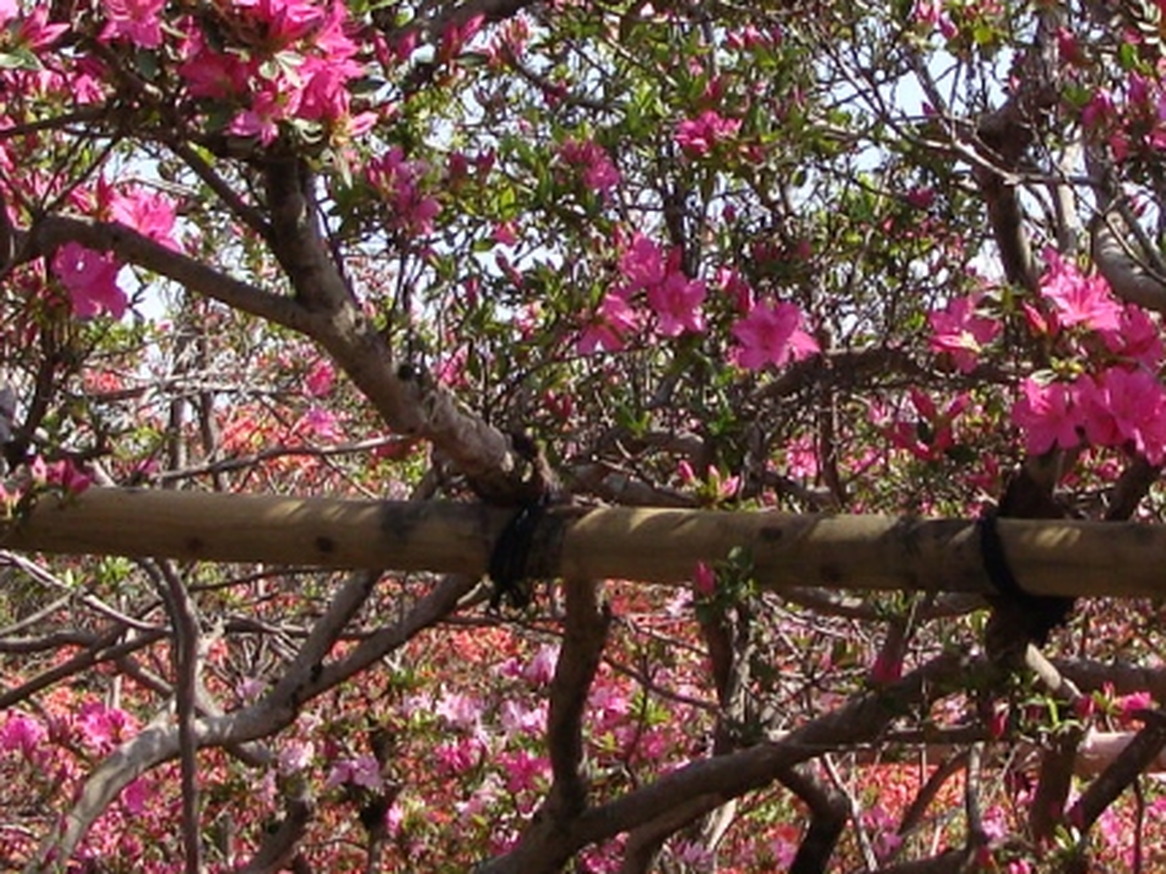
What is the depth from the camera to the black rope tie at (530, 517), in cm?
315.6
